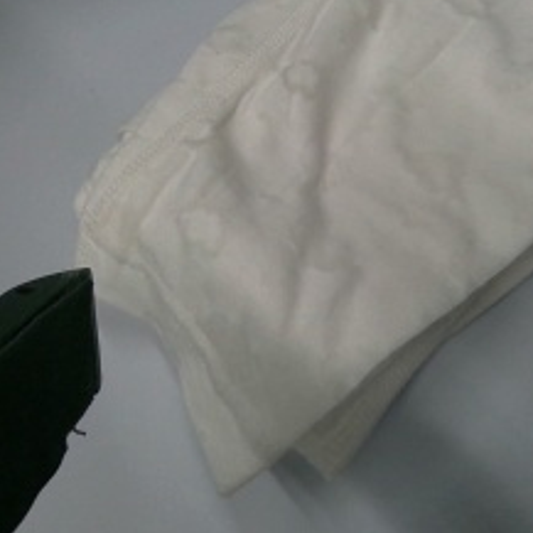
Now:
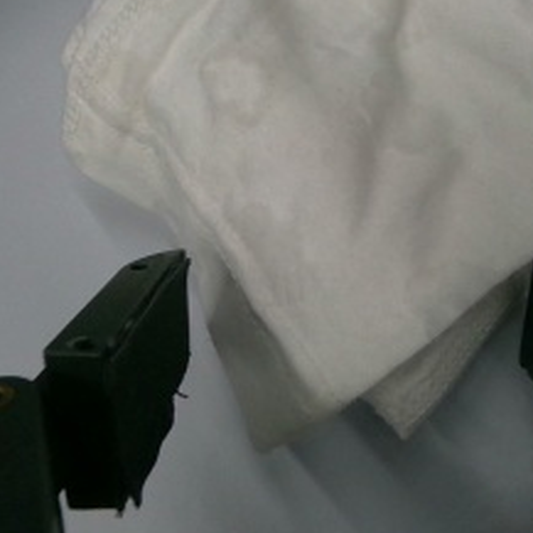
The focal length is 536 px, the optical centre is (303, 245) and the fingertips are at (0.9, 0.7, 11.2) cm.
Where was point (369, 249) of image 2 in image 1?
[295, 341]
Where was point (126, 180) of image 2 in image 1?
[123, 297]
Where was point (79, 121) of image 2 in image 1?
[88, 255]
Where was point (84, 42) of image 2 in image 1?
[92, 197]
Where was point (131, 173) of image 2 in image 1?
[127, 292]
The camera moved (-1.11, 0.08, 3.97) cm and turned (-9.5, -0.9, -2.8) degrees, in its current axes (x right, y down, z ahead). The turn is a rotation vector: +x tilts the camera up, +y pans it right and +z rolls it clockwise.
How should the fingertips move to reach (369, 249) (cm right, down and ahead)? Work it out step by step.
Same point in image 1: (295, 341)
Lens distortion: small
Corrected for the turn = (295, 341) rotated by (9.5, 0.9, 2.8) degrees = (301, 251)
Shift in x = 301 - 369 = -68 px
Pixels from centre = 301 - 303 = -2 px
Depth = (focal length * move right - pixels from centre * move ahead) / shift = (536 * (-1.11) - (-2) * 3.97) / (-68) = (-594.96 - (-7.94)) / (-68) = -587.02 / (-68) = 8.6 cm
Right of the camera = (x - centre x) * depth / focal length = (369 - 303) * 8.6 / 536 = 1.1 cm
Down from the camera = (y - centre y) * depth / focal length = (249 - 245) * 8.6 / 536 = 0.1 cm
From the fingertips = (right, down, depth) - fingertips = (1.1, 0.1, 8.6) - (0.9, 0.7, 11.2) = (0.2, -0.6, -2.6) cm
Between the fingers? maybe
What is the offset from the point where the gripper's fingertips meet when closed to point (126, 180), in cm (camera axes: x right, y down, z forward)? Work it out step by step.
Same point in image 1: (123, 297)
Lens distortion: small
Corrected for the turn = (123, 297) rotated by (9.5, 0.9, 2.8) degrees = (132, 199)
Shift in y = 199 - 180 = 19 px
Pixels from centre = 199 - 245 = -46 px
Depth = (focal length * move down - pixels from centre * move ahead) / shift = (536 * 0.08 - (-46) * 3.97) / 19 = (42.88 - (-182.62)) / 19 = 225.5 / 19 = 11.9 cm
Right of the camera = (x - centre x) * depth / focal length = (126 - 303) * 11.9 / 536 = -3.9 cm
Down from the camera = (y - centre y) * depth / focal length = (180 - 245) * 11.9 / 536 = -1.4 cm
From the fingertips = (right, down, depth) - fingertips = (-3.9, -1.4, 11.9) - (0.9, 0.7, 11.2) = (-4.8, -2.1, 0.7) cm
Between the fingers? maybe
